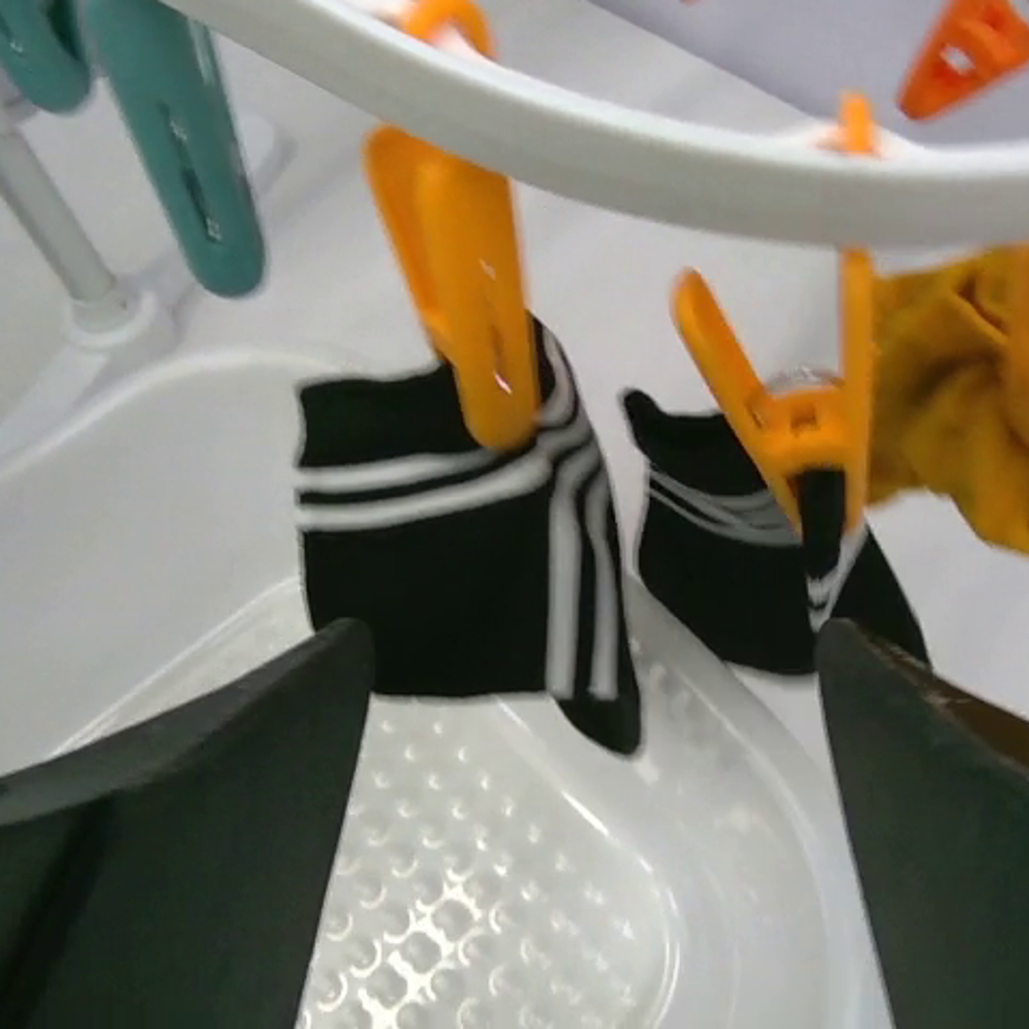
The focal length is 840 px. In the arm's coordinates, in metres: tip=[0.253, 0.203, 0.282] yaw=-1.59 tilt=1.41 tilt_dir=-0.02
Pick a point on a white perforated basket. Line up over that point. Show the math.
White perforated basket: at (530, 901)
Where the gripper would land: (564, 868)
Offset right in the picture ≈ -0.014 m
Offset up in the picture ≈ -0.014 m
Picture right, in the arm's axes = (cos(yaw), sin(yaw)) = (cos(-1.59), sin(-1.59)) = (-0.019, -1.000)
Picture up, in the arm's axes = (-sin(yaw), cos(yaw)) = (1.000, -0.019)
Move = offset right × picture right + offset up × picture up = -0.014 × (-0.019, -1.000) + (-0.014) × (1.000, -0.019) = (-0.014, 0.014) m
Goal = tip + move = (0.253, 0.203) + (-0.014, 0.014) = (0.239, 0.217) m
Length of the move = √((-0.014)² + 0.014²) = 0.01980 m
Lined up before moving (within 0.02 m)? 0.01980 < 0.02, so yes
